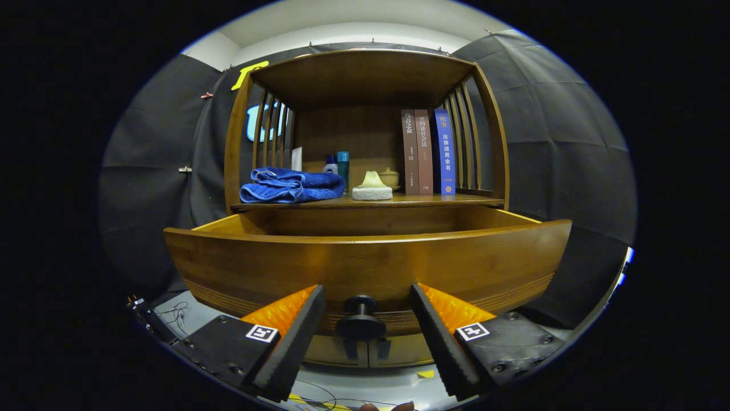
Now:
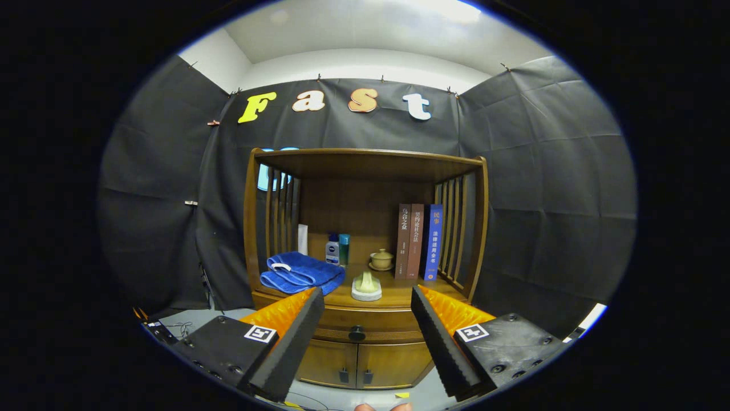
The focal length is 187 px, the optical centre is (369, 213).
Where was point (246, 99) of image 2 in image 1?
[238, 71]
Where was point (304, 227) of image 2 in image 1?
[298, 150]
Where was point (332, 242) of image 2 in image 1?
[330, 165]
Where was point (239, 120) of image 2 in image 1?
[232, 87]
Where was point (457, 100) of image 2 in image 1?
[449, 56]
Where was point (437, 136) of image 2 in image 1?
hidden
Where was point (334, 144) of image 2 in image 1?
hidden
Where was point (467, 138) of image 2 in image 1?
hidden
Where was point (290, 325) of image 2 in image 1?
on the gripper
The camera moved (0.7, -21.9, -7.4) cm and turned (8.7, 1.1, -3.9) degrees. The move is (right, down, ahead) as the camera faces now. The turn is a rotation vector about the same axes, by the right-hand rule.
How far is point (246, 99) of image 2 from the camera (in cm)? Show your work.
Match in image 1: (238, 71)
Lens distortion: too large to triangulate
Estimated depth ≈ 100.5 cm
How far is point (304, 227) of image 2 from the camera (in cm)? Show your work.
Match in image 1: (298, 150)
Lens distortion: too large to triangulate
Estimated depth ≈ 64.3 cm
